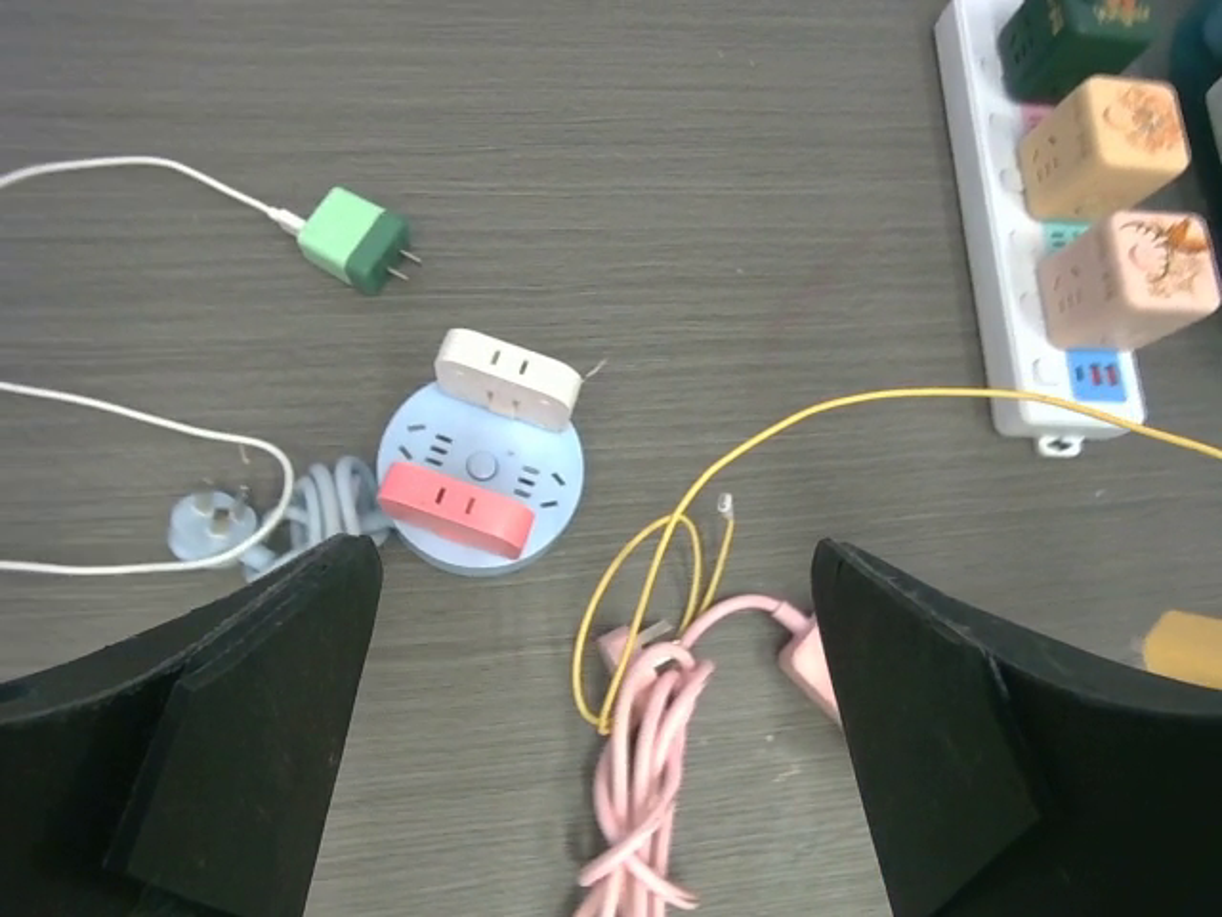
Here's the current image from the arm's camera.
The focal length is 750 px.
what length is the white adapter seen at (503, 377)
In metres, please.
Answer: About 0.062 metres, I think.
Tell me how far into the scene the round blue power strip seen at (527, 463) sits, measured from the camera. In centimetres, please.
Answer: Roughly 36.9 centimetres.
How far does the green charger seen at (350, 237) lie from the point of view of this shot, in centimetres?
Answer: Somewhere near 39.0 centimetres.
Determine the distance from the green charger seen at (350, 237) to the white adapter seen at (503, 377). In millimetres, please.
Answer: Straight line: 140 millimetres.
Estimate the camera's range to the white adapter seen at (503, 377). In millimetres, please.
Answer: Approximately 320 millimetres.
